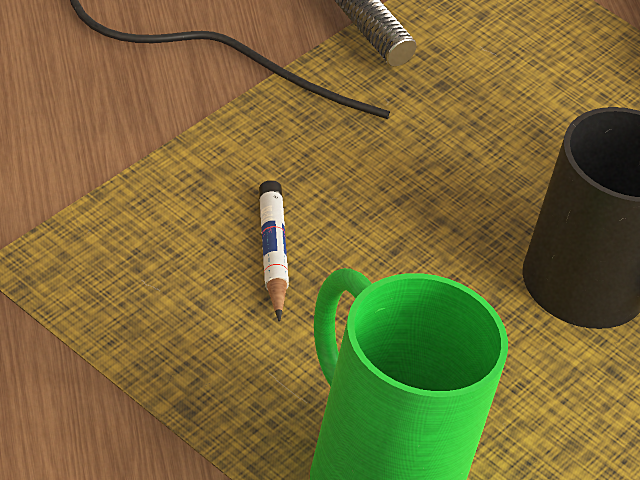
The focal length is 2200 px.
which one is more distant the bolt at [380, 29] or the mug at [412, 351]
the bolt
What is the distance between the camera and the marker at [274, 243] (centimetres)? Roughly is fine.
about 109 cm
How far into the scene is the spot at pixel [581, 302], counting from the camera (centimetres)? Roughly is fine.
about 109 cm
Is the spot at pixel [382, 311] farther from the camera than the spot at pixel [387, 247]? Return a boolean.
false
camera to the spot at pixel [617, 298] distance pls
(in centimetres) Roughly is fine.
about 109 cm
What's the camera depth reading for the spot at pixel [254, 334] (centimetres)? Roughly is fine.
about 106 cm
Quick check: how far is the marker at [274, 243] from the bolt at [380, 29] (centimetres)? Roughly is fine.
about 17 cm
